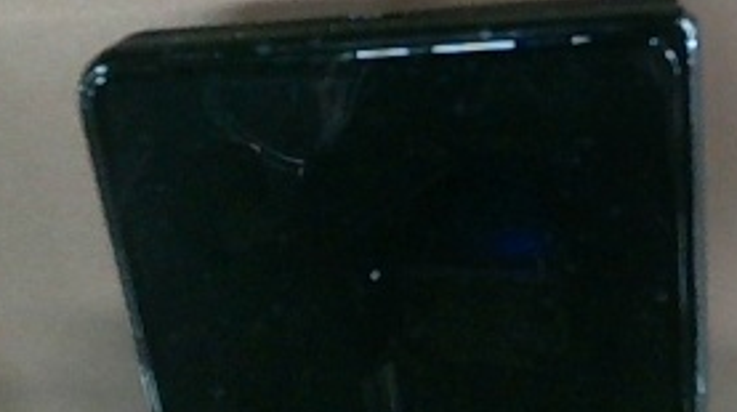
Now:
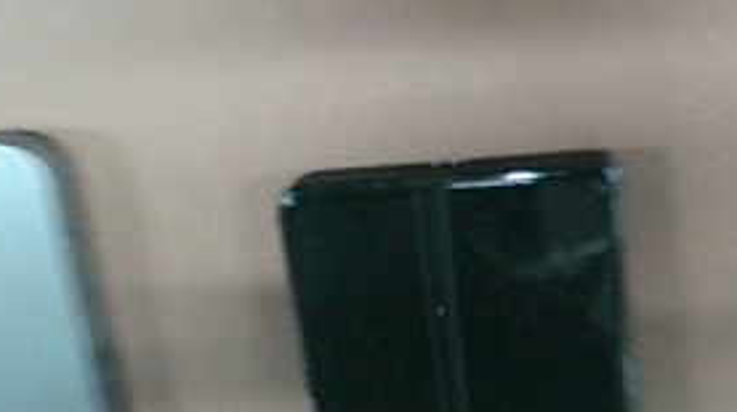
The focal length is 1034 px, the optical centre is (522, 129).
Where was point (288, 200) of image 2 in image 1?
[99, 77]
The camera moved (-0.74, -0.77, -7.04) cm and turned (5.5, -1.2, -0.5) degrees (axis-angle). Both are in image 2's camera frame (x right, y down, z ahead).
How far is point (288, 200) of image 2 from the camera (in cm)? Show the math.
Same point in image 1: (99, 77)
Lens distortion: small
With the camera's turn undone = (99, 77) rotated by (-5.5, 1.2, 0.5) degrees = (124, 173)
Shift in x = 124 - 288 = -164 px
Pixels from centre = 124 - 522 = -398 px
Depth = (focal length * move right - pixels from centre * move ahead) / shift = (1034 * (-0.74) - (-398) * (-7.04)) / (-164) = (-765.16 - 2801.92) / (-164) = -3567.08 / (-164) = 21.8 cm
